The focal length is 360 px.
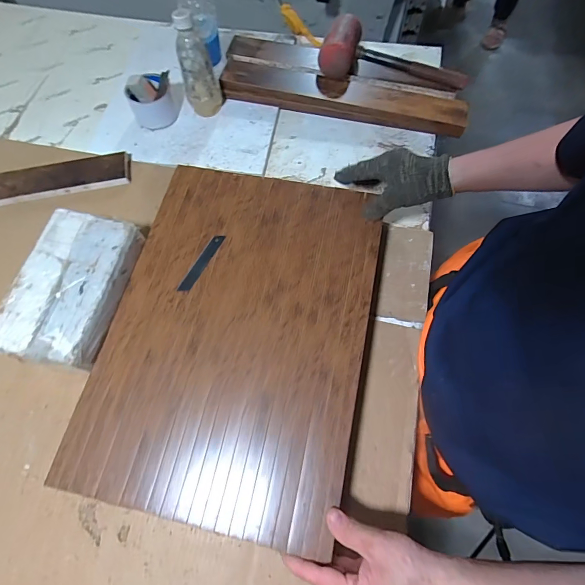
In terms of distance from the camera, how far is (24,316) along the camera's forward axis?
439mm

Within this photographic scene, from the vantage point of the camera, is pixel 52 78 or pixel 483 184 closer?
pixel 483 184

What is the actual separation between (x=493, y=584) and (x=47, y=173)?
816 mm

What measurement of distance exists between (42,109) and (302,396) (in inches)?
30.30

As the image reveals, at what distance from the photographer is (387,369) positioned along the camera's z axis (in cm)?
49.6

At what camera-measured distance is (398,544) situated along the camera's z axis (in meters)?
0.35

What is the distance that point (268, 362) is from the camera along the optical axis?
0.44m

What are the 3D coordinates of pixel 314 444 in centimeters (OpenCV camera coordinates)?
(2.5, 17.2, 40.9)

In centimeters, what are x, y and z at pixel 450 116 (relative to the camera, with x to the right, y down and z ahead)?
(28.1, -31.3, 64.2)

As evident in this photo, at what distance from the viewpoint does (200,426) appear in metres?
0.43

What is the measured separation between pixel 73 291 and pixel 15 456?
0.782ft

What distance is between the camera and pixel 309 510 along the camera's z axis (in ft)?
1.27

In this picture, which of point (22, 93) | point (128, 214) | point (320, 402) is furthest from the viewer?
point (22, 93)

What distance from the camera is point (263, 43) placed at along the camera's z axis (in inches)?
28.74

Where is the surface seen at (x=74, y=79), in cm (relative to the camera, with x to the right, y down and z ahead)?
(-44.6, -43.5, 74.0)

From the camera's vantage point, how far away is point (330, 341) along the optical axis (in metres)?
0.45

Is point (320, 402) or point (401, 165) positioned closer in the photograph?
point (320, 402)

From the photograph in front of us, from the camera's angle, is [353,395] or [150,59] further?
[150,59]

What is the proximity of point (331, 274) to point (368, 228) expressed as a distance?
0.09 metres

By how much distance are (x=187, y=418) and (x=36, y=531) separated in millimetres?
234

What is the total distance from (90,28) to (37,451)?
874 millimetres

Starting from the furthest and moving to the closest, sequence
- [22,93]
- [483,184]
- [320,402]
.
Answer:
[22,93], [483,184], [320,402]

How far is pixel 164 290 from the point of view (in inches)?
19.38
